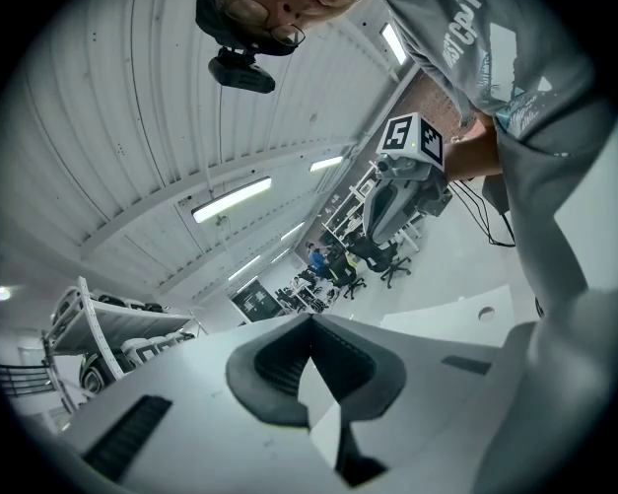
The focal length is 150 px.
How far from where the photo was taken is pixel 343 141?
9.934 ft

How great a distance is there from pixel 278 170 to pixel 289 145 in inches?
20.74

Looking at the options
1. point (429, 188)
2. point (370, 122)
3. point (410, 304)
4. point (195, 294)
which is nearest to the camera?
point (429, 188)

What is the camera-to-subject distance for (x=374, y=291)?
8.653 ft

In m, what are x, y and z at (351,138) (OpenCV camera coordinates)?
(1.099, -2.814, 3.286)

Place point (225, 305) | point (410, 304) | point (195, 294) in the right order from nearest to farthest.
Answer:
point (410, 304) → point (195, 294) → point (225, 305)

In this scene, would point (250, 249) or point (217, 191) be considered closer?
point (217, 191)

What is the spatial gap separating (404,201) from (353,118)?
382.8cm

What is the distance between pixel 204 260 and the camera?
8.909 ft

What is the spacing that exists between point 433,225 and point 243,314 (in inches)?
217.98

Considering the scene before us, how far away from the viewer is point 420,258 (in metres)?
2.16

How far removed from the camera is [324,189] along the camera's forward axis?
453.2 centimetres

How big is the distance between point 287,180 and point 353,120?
208.2cm

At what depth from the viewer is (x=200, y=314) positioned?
382.6 cm

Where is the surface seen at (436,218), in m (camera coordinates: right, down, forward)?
(2.741, -0.610, 2.619)

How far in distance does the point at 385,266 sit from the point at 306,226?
3254 mm

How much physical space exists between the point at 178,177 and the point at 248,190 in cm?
87.1

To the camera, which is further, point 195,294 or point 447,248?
point 195,294

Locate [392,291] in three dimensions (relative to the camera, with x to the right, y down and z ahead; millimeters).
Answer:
(1339, 715, 2163)

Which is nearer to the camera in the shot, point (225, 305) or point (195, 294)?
point (195, 294)

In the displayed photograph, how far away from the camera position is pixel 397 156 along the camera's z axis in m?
0.18

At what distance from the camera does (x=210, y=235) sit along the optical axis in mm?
2505

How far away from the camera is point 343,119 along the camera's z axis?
2485 mm
